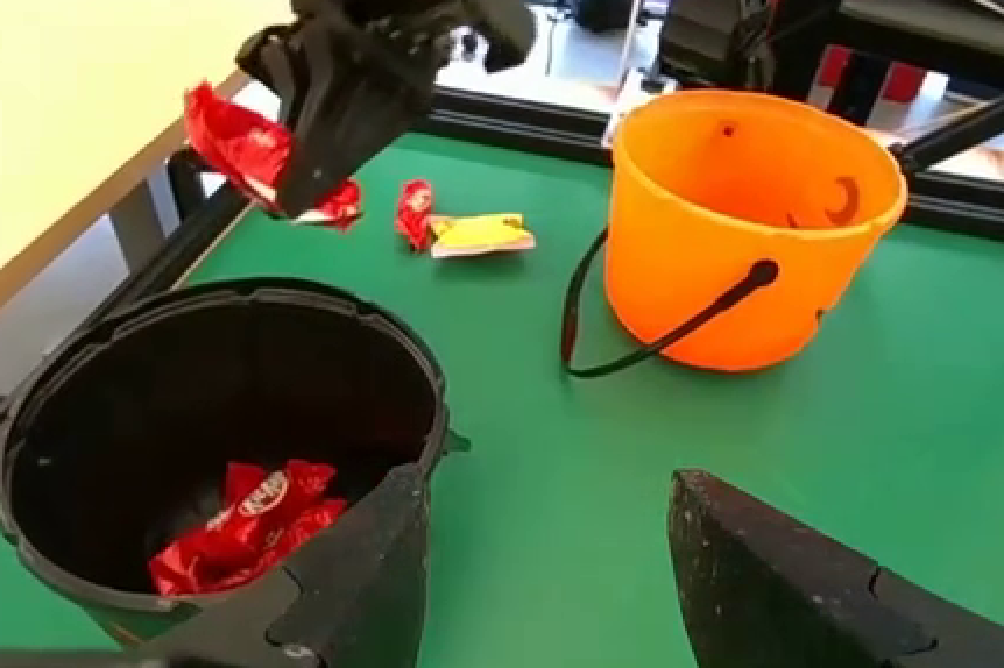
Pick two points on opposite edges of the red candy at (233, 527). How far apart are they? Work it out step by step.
Real span: about 10.3 cm
Endpoints: (156, 584), (321, 464)
Span in the image = sqrt((321 - 156)^2 + (584 - 464)^2) = 204 px
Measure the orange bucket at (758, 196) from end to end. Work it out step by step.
Real span: about 14.7 cm
Endpoints: (611, 223), (856, 270)
Span in the image = sqrt((856 - 611)^2 + (270 - 223)^2) = 249 px
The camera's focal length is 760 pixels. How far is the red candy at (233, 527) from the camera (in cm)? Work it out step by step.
Depth = focal length * real span / span in the image = 760 * 10.3 / 204 = 38.4 cm
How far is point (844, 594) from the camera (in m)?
0.068
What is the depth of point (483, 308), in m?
0.561
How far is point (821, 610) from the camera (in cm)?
6.5
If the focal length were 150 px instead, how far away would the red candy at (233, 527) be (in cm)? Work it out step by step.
Depth = focal length * real span / span in the image = 150 * 10.3 / 204 = 7.6 cm
